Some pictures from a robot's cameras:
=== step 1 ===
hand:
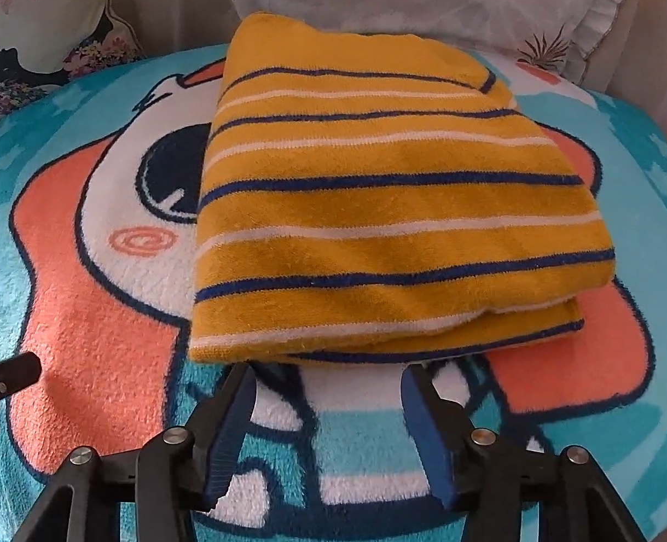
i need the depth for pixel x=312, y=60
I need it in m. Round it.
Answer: Approx. 0.17 m
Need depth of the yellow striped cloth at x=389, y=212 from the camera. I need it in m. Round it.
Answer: Approx. 0.13 m
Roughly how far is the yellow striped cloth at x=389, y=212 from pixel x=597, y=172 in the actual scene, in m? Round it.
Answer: Approx. 0.24 m
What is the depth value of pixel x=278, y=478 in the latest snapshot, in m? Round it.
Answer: Approx. 0.13 m
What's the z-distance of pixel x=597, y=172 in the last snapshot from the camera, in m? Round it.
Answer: Approx. 0.22 m
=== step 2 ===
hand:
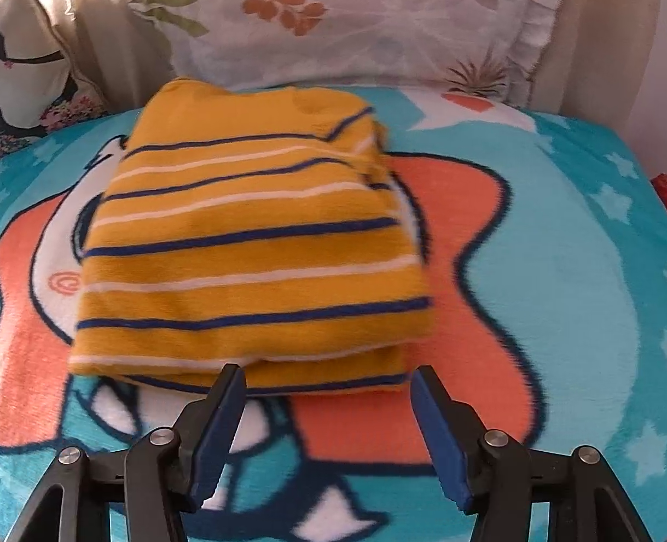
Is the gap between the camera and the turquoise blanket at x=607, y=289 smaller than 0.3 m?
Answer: Yep
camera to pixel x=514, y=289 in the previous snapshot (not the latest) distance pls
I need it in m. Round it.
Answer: Approx. 0.13 m
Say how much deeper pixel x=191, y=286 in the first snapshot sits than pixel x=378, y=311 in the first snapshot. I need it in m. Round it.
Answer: Approx. 0.04 m
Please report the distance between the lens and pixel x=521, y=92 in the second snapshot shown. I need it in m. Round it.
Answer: Approx. 0.34 m
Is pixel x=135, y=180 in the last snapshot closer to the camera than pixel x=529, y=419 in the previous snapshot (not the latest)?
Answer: Nope
